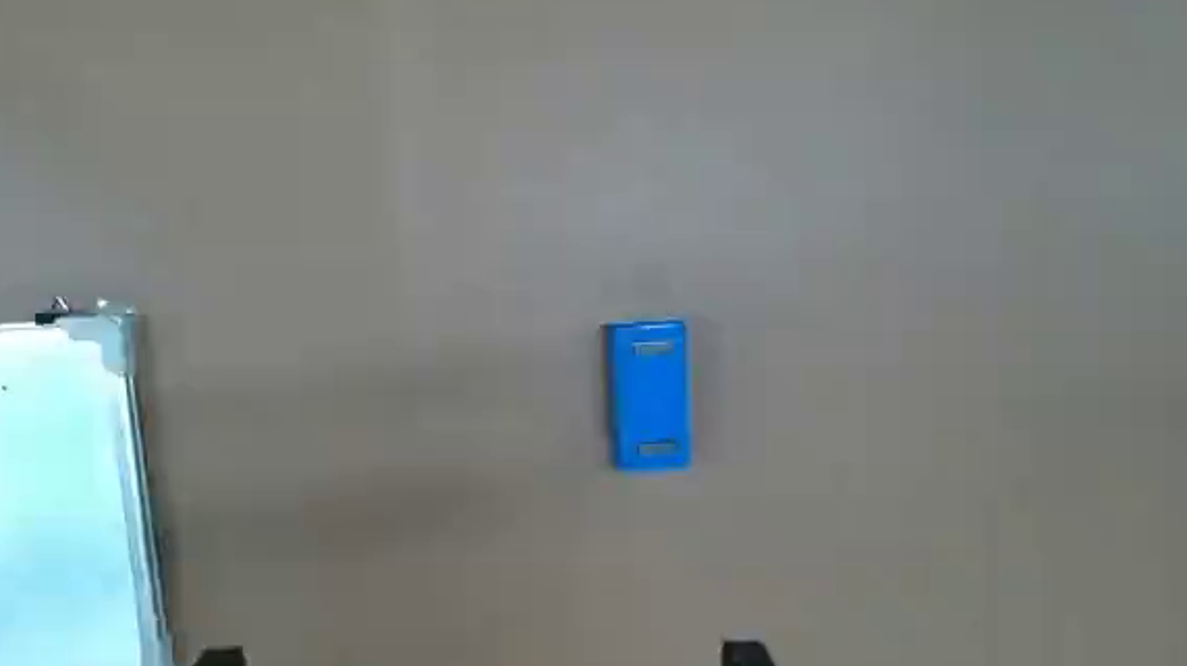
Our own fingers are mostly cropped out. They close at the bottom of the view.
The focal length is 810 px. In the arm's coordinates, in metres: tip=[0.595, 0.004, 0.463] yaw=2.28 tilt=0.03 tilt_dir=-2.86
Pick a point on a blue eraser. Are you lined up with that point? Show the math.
Blue eraser: pixel (646, 351)
Spot straight below the gripper: (520, 385)
Offset right in the image ≈ 0.090 m
Offset up in the image ≈ 0.027 m
Image right, in the arm's axes = (cos(yaw), sin(yaw)) = (cos(2.28), sin(2.28)) = (-0.651, 0.759)
Image up, in the arm's axes = (-sin(yaw), cos(yaw)) = (-0.759, -0.651)
Move = offset right * image right + offset up * image up = 0.090 * (-0.651, 0.759) + 0.027 * (-0.759, -0.651) = (-0.079, 0.051) m
Goal = tip + move = (0.595, 0.004) + (-0.079, 0.051) = (0.516, 0.055) m
Distance to move = sqrt((-0.079)^2 + 0.051^2) = 0.094 m
Lined up (within 0.02 m)? 0.094 >= 0.02, so no
